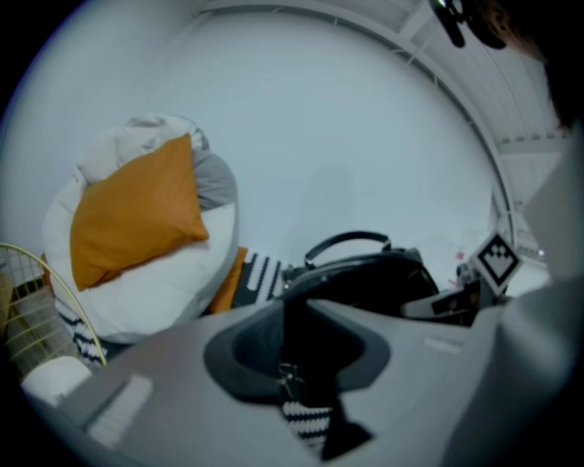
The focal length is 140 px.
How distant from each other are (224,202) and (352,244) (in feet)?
2.221

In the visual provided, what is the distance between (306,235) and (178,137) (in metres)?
0.681

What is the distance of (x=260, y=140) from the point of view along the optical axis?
0.586m

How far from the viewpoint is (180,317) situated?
260 mm

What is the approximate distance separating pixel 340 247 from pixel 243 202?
571mm

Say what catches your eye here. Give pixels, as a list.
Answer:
- small buckle (290, 375)

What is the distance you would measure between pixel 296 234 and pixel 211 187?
0.457 meters

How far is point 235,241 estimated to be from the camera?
0.404 m

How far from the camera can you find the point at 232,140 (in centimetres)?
56.7

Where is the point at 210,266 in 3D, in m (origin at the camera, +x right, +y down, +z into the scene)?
(-0.210, 0.084, 0.316)

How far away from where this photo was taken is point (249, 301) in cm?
63.1

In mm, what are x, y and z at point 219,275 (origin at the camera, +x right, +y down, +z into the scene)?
(-205, 116, 352)

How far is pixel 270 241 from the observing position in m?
0.698

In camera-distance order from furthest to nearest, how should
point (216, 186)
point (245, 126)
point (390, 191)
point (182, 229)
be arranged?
point (390, 191), point (245, 126), point (216, 186), point (182, 229)

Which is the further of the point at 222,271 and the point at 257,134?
the point at 257,134

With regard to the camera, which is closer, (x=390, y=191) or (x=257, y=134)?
(x=257, y=134)

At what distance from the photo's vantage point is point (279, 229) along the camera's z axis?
27.17 inches

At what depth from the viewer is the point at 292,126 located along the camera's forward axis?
1.925 ft
